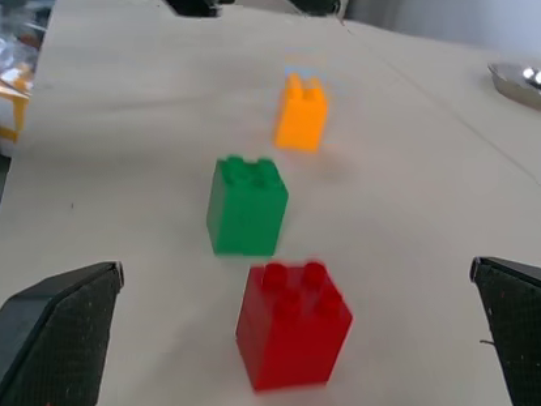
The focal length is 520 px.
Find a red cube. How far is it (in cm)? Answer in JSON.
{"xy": [292, 323], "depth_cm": 17.8}
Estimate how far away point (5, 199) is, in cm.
25.7
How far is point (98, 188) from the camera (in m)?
0.284
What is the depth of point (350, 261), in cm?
27.7
